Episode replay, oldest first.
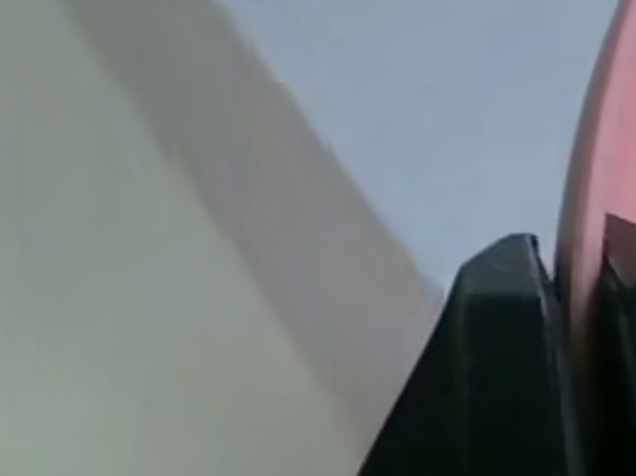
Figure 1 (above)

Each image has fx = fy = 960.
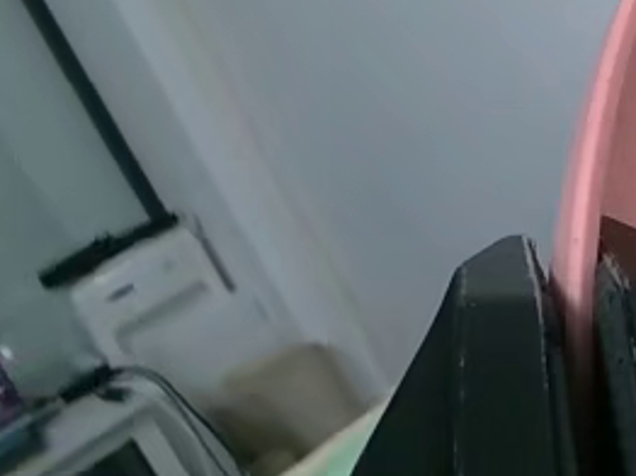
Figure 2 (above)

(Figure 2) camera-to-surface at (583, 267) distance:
8.0 cm
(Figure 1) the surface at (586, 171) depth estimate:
8.5 cm
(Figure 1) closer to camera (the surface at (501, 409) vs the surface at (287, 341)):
the surface at (501, 409)
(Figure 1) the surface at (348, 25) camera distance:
74.2 cm
